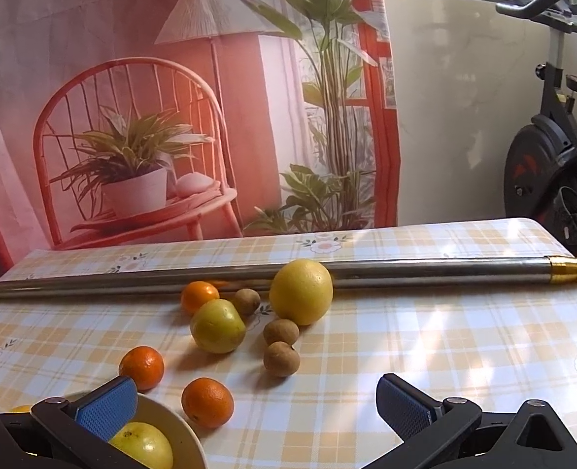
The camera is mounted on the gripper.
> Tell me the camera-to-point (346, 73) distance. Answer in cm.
approx. 85.1 cm
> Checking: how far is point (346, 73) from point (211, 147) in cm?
approx. 38.6 cm
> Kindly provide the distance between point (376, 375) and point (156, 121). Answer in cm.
approx. 64.0 cm
